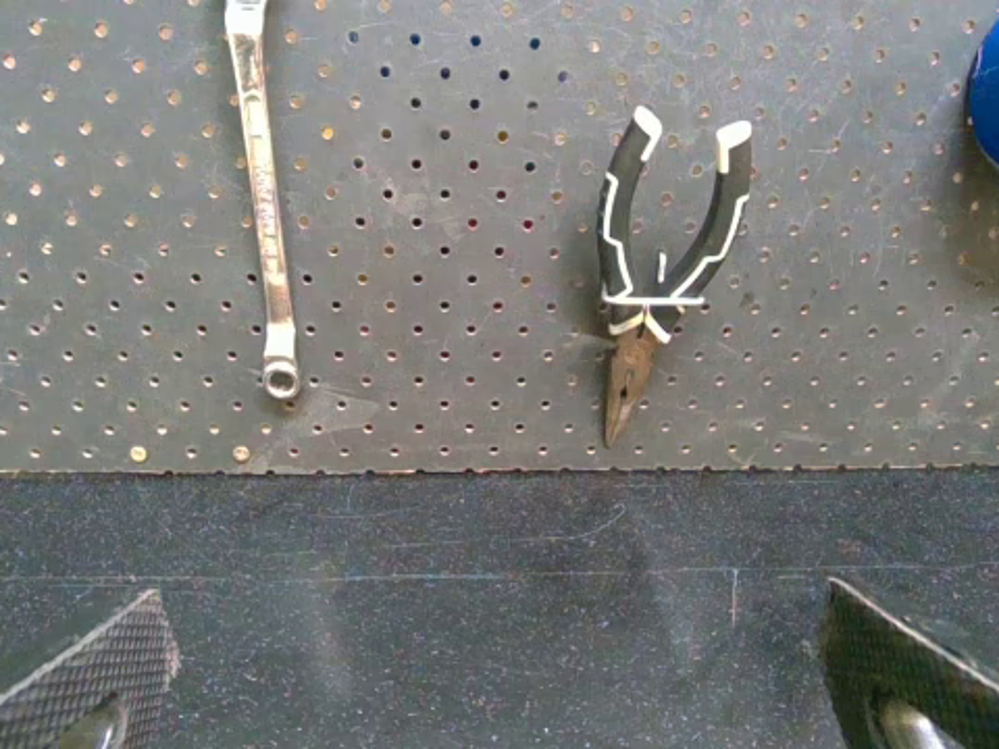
the pliers depth along approach from the gripper tips: 21.7 cm
tool-frame up/down offset to the wrench: 7.7 cm up
forward distance from the jaw tips along the gripper's axis to the wrench: 21.4 cm
the pegboard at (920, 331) offset from the jaw tips along pointing direction: 26.2 cm
lateral correction for the pegboard: 21.1 cm to the right
